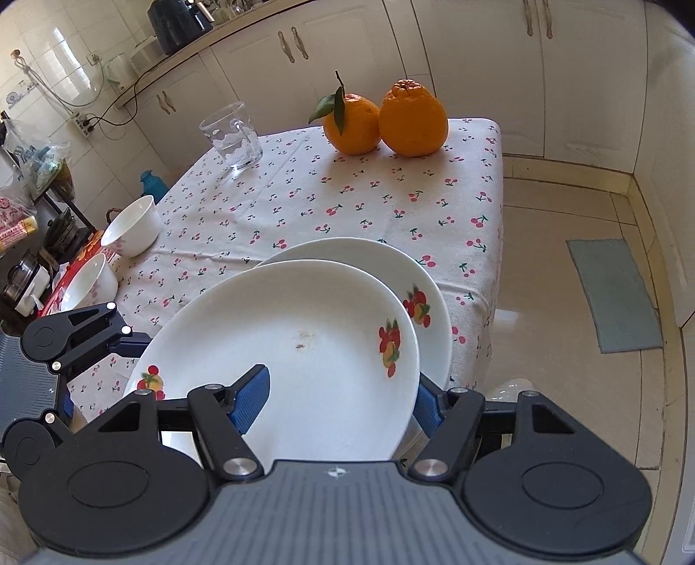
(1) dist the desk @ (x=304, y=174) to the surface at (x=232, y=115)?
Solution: 0.154 meters
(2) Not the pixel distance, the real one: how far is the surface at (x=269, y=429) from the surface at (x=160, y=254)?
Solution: 0.357 meters
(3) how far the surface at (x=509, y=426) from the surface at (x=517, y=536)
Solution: 0.048 meters
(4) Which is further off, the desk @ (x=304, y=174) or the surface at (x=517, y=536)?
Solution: the desk @ (x=304, y=174)
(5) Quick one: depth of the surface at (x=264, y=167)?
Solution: 0.455 meters
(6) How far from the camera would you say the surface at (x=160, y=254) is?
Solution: 0.409 meters
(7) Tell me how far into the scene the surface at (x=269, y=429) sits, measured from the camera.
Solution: 0.155 meters
